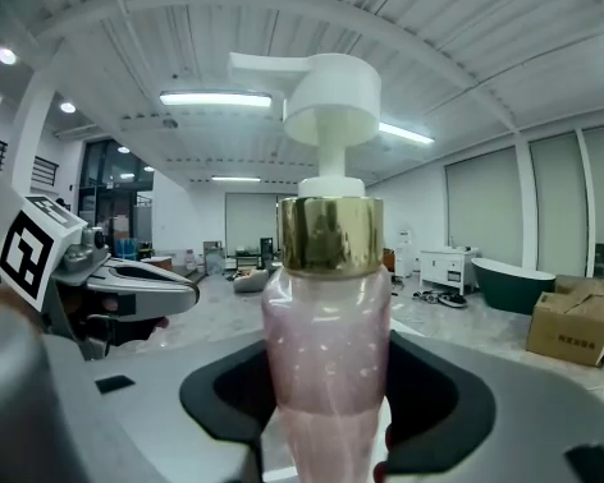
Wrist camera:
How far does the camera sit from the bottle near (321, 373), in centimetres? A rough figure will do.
The bottle near (321, 373) sits about 9 cm away.
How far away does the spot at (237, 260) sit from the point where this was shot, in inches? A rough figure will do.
Roughly 249 in from the viewpoint.
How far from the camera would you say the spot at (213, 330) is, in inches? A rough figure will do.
It's about 94 in away.
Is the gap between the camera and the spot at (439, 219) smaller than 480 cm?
yes
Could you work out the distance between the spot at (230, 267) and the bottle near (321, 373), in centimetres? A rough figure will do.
673 cm or so.
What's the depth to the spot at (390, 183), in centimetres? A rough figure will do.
I'd estimate 491 cm.
